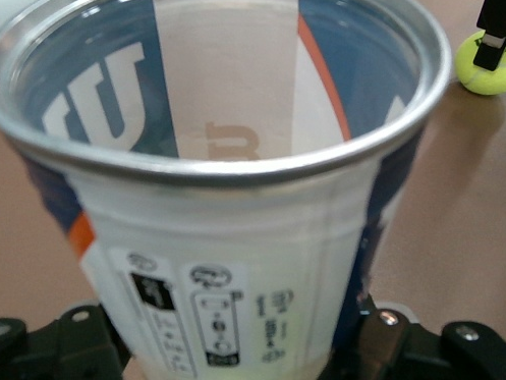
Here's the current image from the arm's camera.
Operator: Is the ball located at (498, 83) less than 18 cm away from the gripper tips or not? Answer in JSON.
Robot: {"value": false}
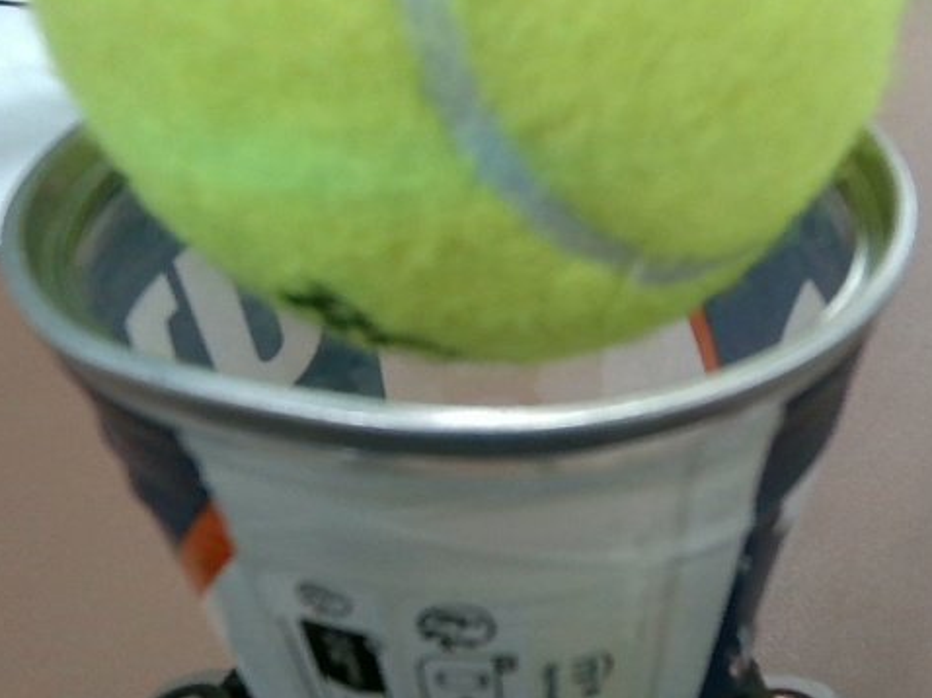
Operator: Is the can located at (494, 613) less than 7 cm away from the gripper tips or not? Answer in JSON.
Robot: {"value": false}
